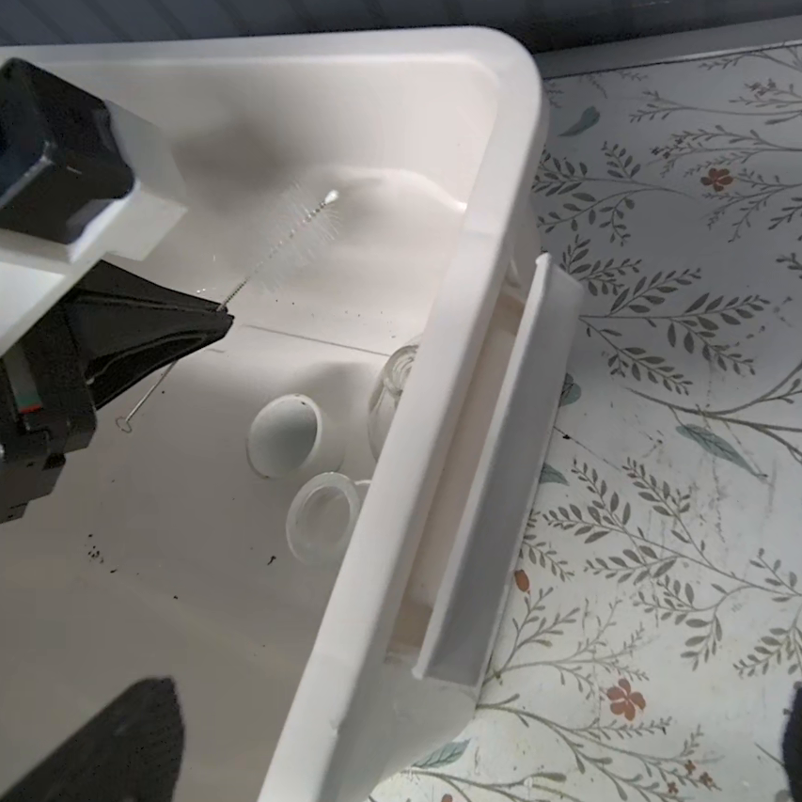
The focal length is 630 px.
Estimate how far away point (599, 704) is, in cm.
26.8
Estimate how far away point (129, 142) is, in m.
0.17
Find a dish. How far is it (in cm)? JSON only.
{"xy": [283, 432], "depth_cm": 32.9}
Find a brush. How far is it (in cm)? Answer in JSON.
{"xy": [299, 226], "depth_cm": 30.6}
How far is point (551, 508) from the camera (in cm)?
30.8
